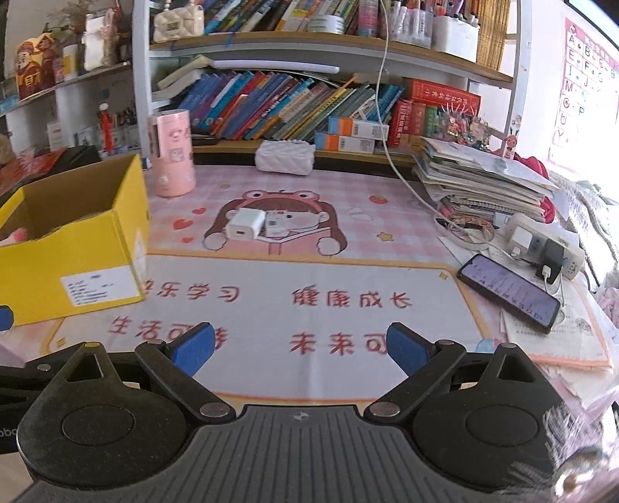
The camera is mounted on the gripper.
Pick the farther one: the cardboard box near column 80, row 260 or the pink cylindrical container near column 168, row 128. pink cylindrical container
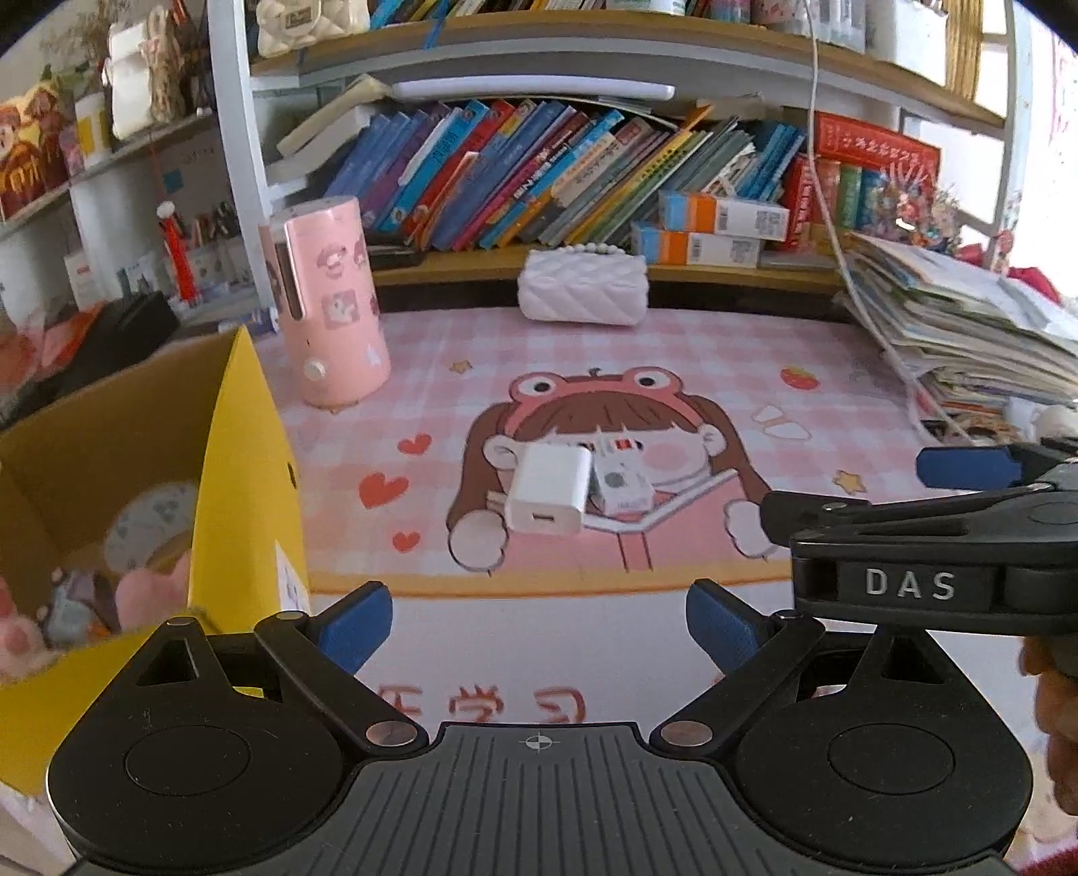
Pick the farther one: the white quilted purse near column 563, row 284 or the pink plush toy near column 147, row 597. white quilted purse
